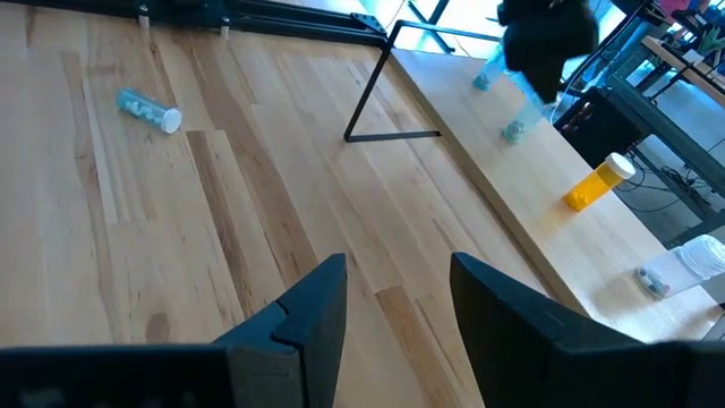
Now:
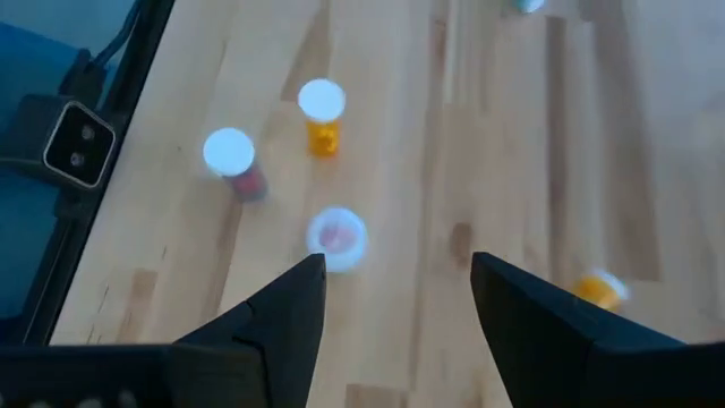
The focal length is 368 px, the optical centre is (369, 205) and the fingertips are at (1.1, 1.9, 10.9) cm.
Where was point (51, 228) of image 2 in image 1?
out of view
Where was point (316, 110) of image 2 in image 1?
out of view
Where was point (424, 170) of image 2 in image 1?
[103, 285]
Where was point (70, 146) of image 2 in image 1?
out of view
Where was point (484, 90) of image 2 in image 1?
[146, 201]
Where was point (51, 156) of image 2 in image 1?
out of view
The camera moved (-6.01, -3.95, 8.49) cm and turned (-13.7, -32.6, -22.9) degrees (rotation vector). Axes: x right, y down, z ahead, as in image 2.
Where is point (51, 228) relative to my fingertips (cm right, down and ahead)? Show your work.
In image 1: out of view, so can't triangulate
Depth by eye ≈ 23.7 cm
Right of the camera ≈ -20.8 cm
Down from the camera ≈ 1.5 cm
From the fingertips = (right, down, depth) − fingertips = (-20.8, 1.5, 23.7) − (1.1, 1.9, 10.9) = (-21.9, -0.4, 12.8) cm
Between the fingers? no
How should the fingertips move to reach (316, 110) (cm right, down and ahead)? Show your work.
In image 1: out of view, so can't triangulate
Depth by eye ≈ 21.3 cm
Right of the camera = (x − centre x) × depth / focal length = (316 − 369) × 21.3 / 368 = -3.1 cm
Down from the camera = (y − centre y) × depth / focal length = (110 − 205) × 21.3 / 368 = -5.5 cm
From the fingertips = (right, down, depth) − fingertips = (-3.1, -5.5, 21.3) − (1.1, 1.9, 10.9) = (-4.2, -7.4, 10.4) cm
Between the fingers? no
